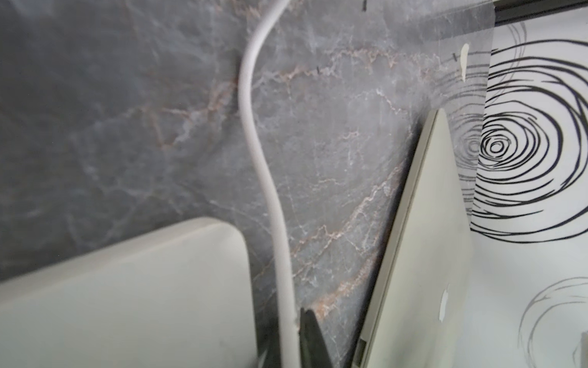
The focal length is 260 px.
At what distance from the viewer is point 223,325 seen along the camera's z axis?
64 millimetres

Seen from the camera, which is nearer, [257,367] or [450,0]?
[257,367]

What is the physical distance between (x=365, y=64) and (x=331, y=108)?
3.5 centimetres

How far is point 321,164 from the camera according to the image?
10.8cm

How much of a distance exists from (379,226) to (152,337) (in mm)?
132

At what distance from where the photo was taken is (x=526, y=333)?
420 millimetres

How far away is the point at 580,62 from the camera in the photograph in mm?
384

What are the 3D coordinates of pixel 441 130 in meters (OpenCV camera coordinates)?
(0.111, -0.038, 0.192)

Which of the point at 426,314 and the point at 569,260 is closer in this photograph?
the point at 426,314

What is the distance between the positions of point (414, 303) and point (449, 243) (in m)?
0.096

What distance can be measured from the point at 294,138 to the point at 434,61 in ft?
0.569

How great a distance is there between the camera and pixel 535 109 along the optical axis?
0.416 m

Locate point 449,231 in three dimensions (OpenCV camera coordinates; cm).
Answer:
(14.8, 4.2, 24.6)

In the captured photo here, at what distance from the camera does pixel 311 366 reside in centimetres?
6.7

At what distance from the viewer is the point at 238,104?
0.245 feet

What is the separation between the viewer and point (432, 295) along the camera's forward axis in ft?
0.734

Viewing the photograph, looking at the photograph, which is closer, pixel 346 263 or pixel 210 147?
pixel 210 147

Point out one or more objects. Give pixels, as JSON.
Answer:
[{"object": "cable", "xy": [245, 102]}]
